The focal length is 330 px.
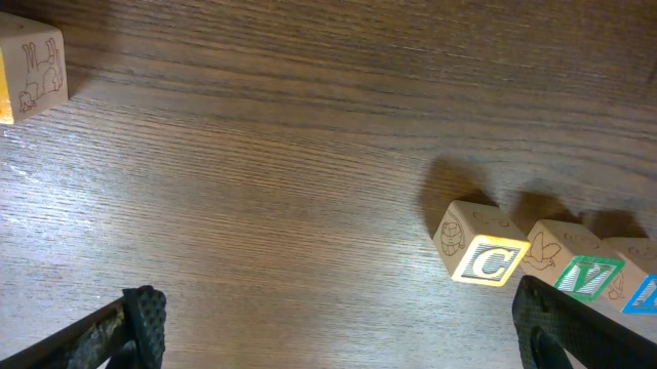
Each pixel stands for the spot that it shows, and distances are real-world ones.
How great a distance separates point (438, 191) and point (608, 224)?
0.354 feet

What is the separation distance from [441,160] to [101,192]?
17.1cm

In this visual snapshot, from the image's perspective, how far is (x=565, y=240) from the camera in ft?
0.56

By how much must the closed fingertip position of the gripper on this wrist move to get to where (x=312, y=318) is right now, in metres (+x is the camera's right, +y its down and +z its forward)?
(-0.010, 0.054, 0.123)

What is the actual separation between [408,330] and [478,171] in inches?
4.89

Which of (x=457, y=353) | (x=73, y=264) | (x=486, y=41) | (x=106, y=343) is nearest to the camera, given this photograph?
(x=106, y=343)

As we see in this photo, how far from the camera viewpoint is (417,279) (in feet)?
0.67

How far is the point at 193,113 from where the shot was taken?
0.487 feet

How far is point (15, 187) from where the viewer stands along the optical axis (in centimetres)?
16.2

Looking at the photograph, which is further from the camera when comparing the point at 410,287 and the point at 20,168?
the point at 410,287

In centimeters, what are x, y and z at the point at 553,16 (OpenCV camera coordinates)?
(9.5, -7.1, 13.9)

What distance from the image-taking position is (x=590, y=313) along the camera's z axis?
0.07m

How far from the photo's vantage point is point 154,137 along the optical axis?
0.15 metres

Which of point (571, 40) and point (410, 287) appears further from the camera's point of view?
point (410, 287)

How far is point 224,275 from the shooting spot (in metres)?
0.20

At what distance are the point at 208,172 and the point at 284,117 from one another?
0.155ft

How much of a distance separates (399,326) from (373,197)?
0.11 meters

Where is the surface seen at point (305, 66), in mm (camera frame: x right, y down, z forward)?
(-10, -51, 141)

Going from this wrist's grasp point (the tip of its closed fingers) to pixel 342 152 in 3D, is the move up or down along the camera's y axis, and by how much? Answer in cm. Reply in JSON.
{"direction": "up", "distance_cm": 5.0}

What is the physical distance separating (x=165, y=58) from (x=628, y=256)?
0.26 m

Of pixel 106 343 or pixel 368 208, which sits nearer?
pixel 106 343

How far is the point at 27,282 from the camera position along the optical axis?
19.2 cm

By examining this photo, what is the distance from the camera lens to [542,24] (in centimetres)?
14.0

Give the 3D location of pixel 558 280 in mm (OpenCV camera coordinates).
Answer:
(118, 49, 170)

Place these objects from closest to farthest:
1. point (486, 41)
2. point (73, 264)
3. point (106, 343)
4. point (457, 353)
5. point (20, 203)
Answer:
point (106, 343) < point (486, 41) < point (20, 203) < point (73, 264) < point (457, 353)

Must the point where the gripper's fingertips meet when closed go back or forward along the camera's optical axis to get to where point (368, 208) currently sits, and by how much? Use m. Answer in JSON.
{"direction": "forward", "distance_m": 0.082}

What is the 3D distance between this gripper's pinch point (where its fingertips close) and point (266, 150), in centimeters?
8.6
